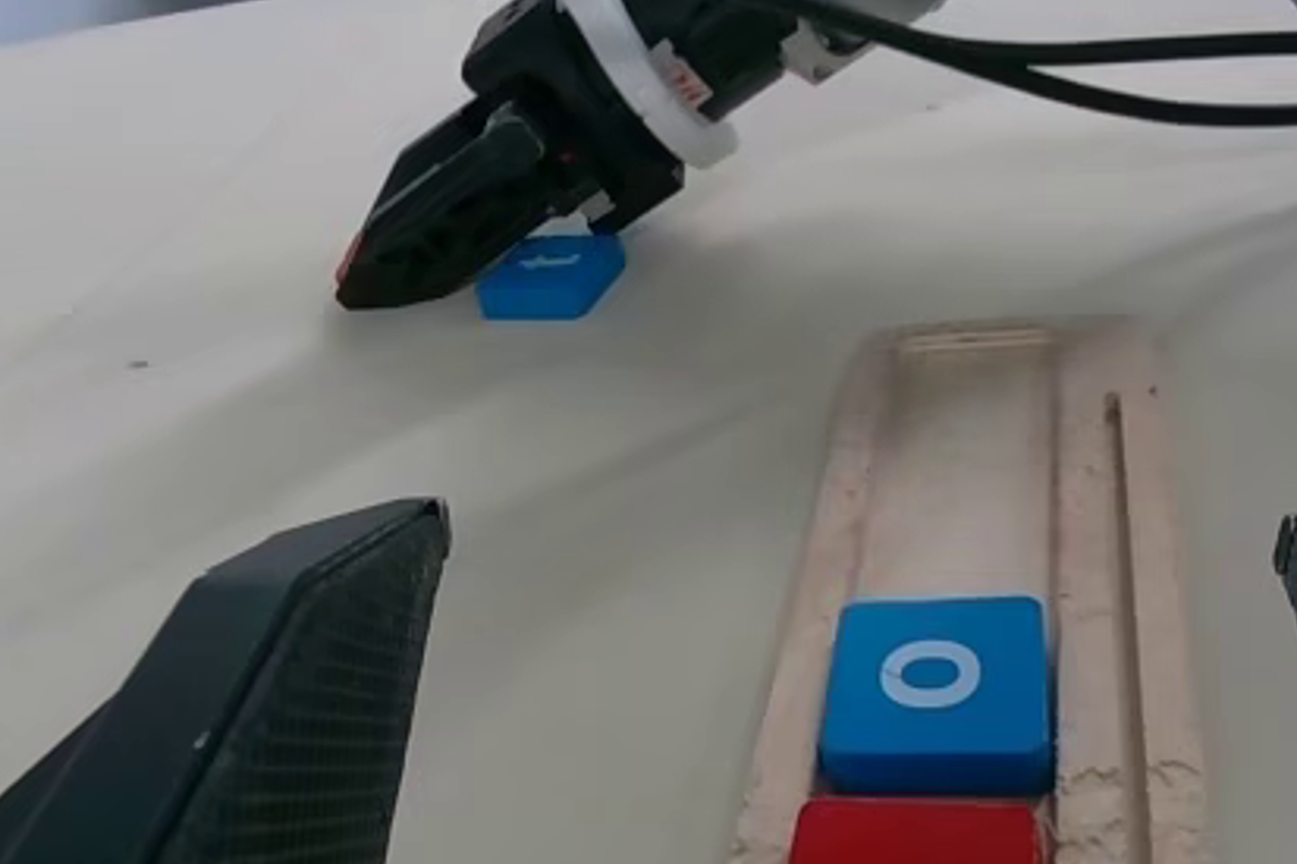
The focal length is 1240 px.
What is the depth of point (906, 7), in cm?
28.7
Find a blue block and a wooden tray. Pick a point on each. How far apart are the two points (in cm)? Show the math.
Blue block: pixel (551, 274), depth ≈ 31.0 cm
Wooden tray: pixel (1154, 752), depth ≈ 15.8 cm
Gap across the image ≈ 13.5 cm
Depth gap = 31.0 - 15.8 = 15.2 cm
Distance = sqrt(gap across the image^2 + depth gap^2) = sqrt(13.5^2 + 15.2^2) = 20.3 cm
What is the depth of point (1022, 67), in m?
0.321
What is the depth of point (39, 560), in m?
0.264
